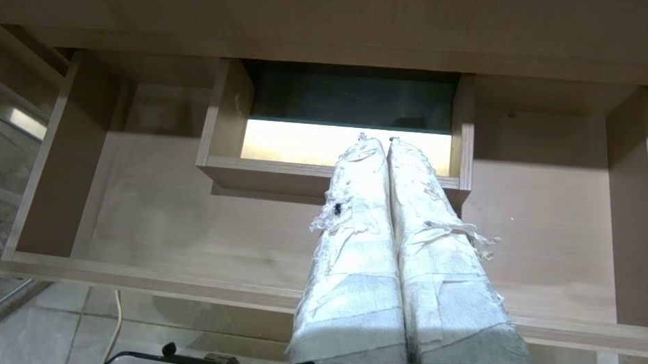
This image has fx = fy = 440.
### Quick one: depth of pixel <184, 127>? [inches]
About 32.1 in.

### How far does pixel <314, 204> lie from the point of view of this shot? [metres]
Roughly 0.743 m.

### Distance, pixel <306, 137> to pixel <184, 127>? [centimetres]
Approximately 22.2 cm.

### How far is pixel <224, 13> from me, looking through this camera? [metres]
Close to 0.549 m.

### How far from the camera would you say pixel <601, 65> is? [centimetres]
54.1 cm, roughly.

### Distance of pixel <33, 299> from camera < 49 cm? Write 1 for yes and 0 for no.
0

